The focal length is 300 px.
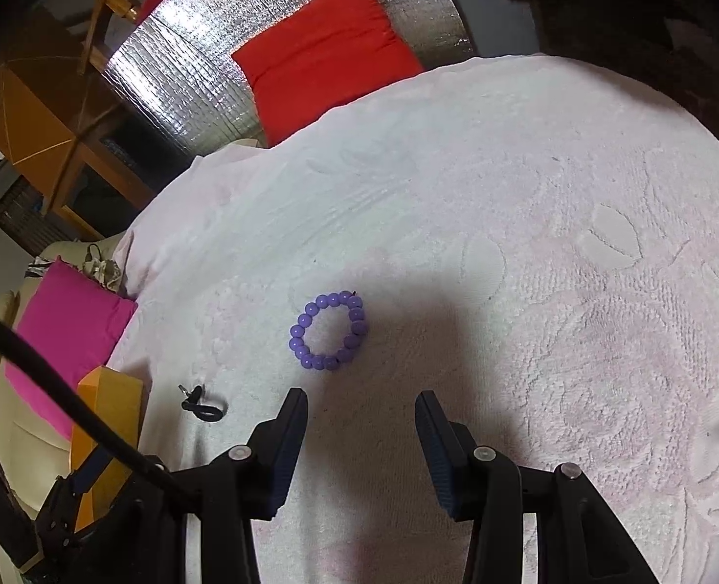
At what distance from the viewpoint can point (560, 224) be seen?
163 millimetres

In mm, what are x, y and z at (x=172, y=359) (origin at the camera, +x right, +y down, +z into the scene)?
(-222, 76, 300)

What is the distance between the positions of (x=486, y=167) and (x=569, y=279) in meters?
0.12

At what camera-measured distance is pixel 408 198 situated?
23.6 centimetres

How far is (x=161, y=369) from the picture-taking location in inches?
12.07

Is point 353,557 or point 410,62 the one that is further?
point 410,62

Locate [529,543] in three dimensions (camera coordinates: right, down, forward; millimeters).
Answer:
(78, 110, 82)

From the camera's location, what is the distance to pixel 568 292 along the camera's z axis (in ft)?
0.46

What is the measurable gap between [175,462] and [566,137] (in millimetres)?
470

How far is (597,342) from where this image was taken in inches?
4.66

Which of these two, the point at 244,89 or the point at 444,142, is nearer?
the point at 444,142

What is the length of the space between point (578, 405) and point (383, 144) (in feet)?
1.02

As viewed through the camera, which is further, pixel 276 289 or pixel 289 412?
pixel 276 289

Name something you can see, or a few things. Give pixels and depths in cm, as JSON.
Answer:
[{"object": "pale pink towel", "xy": [524, 247], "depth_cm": 16.8}]

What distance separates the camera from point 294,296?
237mm

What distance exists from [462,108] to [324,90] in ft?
1.35

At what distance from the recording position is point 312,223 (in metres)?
0.28

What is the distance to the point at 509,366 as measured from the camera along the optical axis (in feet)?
0.45
